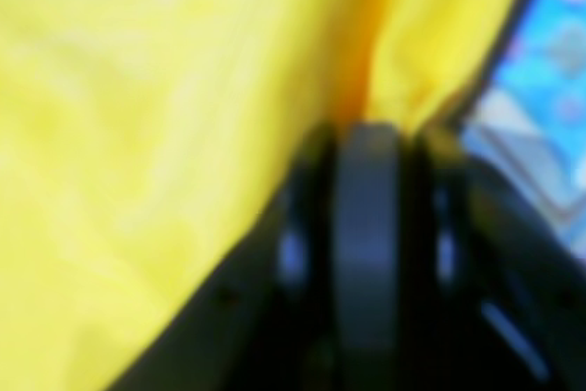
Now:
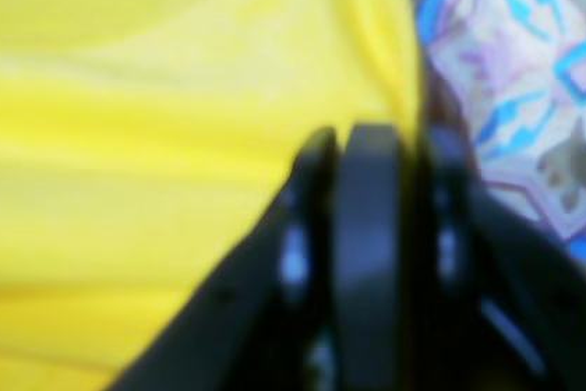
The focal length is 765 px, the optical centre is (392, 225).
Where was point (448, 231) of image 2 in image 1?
on the gripper
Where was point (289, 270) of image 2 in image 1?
on the gripper
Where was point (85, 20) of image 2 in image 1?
out of view
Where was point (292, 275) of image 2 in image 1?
on the gripper
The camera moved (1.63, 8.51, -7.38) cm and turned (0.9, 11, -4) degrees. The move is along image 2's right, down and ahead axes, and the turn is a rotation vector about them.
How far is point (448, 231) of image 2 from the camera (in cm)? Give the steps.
Match in image 1: it moves with the camera, so can't triangulate
Estimated depth ≈ 9.4 cm
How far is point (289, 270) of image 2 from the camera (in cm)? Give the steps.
Match in image 1: it moves with the camera, so can't triangulate
Estimated depth ≈ 8.8 cm
